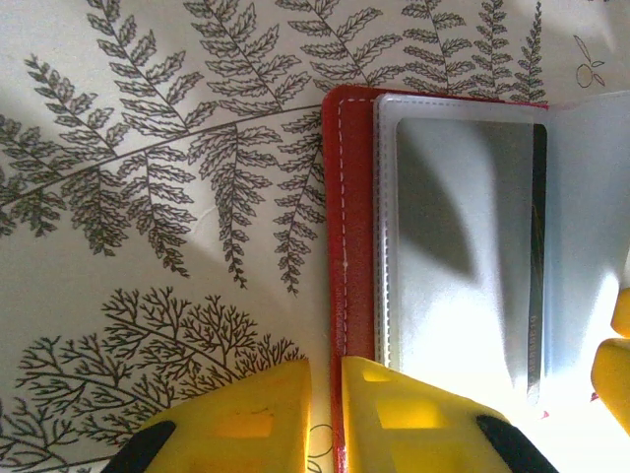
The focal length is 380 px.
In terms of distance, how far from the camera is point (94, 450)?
7.6 centimetres

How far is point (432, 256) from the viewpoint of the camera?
98mm

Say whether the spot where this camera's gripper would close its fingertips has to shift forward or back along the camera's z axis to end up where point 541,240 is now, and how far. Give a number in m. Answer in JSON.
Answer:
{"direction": "forward", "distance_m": 0.021}

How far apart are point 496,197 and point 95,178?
0.318 feet

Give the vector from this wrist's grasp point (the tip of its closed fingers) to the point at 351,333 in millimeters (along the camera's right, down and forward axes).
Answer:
(6, -11, 1)

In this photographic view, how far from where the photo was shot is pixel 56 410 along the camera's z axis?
0.073 meters

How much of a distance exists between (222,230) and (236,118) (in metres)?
0.024

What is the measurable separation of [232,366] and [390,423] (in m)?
0.037

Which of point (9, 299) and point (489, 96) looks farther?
point (489, 96)

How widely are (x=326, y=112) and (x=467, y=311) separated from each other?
0.064 meters

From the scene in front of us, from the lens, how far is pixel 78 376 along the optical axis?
0.074 m

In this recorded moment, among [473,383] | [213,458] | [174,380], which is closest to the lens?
[213,458]

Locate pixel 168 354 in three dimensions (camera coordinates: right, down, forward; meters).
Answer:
(-0.032, 0.025, 0.081)

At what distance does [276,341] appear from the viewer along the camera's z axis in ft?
0.298

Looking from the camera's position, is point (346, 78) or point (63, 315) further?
point (346, 78)

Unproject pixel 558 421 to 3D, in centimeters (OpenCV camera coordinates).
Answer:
(8.5, 6.5, 13.4)

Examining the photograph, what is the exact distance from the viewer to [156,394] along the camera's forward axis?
0.264 feet

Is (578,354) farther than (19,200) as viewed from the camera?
Yes

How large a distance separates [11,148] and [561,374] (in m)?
0.157

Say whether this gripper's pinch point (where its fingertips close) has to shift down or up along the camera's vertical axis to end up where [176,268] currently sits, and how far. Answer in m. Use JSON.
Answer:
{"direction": "up", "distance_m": 0.028}

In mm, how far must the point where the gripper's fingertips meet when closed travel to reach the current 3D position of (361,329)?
15

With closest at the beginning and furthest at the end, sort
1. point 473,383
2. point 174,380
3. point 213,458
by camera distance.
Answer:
point 213,458 → point 174,380 → point 473,383

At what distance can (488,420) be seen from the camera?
6.2cm

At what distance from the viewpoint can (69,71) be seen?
70 mm

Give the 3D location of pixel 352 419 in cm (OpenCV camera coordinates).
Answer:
(0.6, 3.1, 6.5)

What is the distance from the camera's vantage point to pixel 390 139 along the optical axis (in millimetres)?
90

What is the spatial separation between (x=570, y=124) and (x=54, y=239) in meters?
0.137
